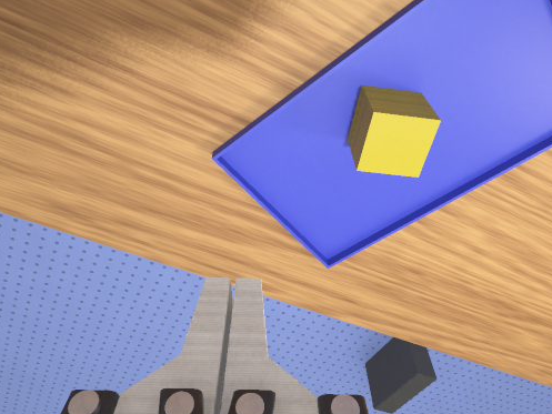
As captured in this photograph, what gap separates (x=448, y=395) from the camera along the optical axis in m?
2.332

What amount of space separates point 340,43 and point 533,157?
21.9 cm

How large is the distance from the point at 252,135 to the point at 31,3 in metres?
0.206

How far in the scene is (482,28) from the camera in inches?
13.33

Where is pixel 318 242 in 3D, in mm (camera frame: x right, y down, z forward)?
(48, 40, 484)

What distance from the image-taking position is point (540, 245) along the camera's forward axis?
1.617 ft

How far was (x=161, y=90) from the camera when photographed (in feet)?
1.226

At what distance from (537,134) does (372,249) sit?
204 mm

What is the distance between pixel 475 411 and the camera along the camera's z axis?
2.439m

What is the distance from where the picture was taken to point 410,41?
345 mm

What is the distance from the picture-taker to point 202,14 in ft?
1.098

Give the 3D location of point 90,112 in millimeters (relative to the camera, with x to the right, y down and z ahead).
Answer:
(-170, -87, 387)

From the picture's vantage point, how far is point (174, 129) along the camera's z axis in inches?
15.65
